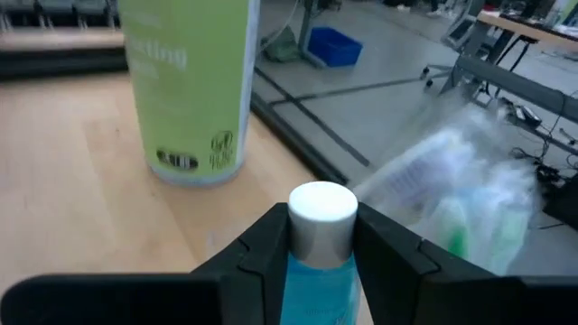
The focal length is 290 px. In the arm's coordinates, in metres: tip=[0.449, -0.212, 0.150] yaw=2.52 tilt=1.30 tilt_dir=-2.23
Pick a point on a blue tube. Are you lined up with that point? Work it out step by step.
Blue tube: at (318, 248)
Going straight down, the gripper lands at: (319, 214)
Gap right in the image ≈ -0.003 m
Gap up in the image ≈ -0.020 m
Image right, in the arm's axes = (cos(yaw), sin(yaw)) = (cos(2.52), sin(2.52)) = (-0.813, 0.582)
Image up, in the arm's axes = (-sin(yaw), cos(yaw)) = (-0.582, -0.813)
Move = gap right · image right + gap up · image up = -0.003 · (-0.813, 0.582) + (-0.020) · (-0.582, -0.813) = (0.014, 0.015) m
Goal = tip + move = (0.449, -0.212) + (0.014, 0.015) = (0.463, -0.197) m
Length of the move = √(0.014² + 0.015²) = 0.021 m
Lined up (within 0.02 m)? 0.021 ≥ 0.02, so no
